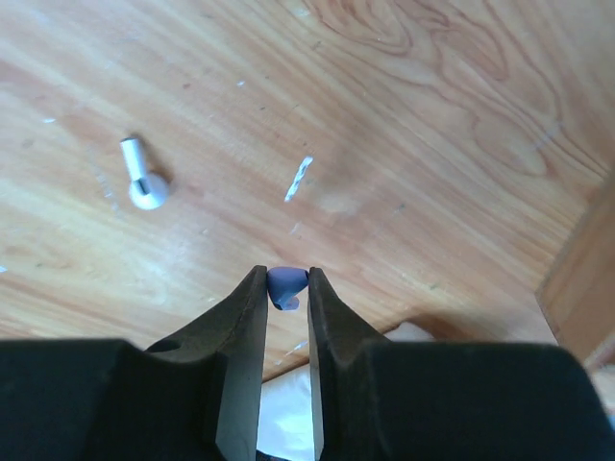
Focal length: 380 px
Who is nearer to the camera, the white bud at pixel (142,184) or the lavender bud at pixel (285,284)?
the lavender bud
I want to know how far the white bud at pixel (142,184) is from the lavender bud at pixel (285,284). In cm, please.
7.5 cm
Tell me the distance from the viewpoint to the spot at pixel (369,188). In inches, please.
6.7 in
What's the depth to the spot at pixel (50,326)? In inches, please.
10.2 in
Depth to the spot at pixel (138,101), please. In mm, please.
144 mm
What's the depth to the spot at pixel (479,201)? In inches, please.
6.8 in
